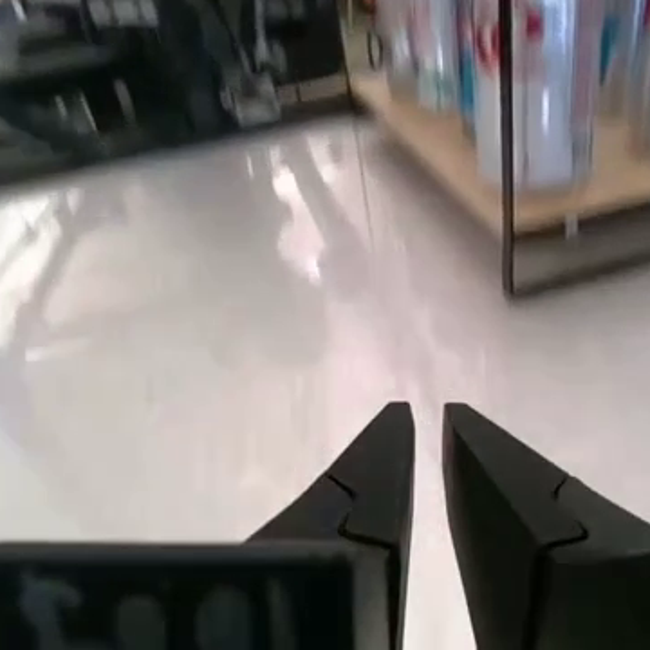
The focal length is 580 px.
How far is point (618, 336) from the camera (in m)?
0.31
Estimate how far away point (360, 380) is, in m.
0.31
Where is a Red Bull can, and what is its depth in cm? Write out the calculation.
Location: (553, 120)
Endpoints: (475, 94), (596, 94)
Apparent size = 596 - 475 = 121 px
Physical size ≈ 6.6 cm
Distance from the camera = focal length · physical size / apparent size = 580 · 6.6 / 121 = 31.6 cm
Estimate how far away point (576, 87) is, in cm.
30.6
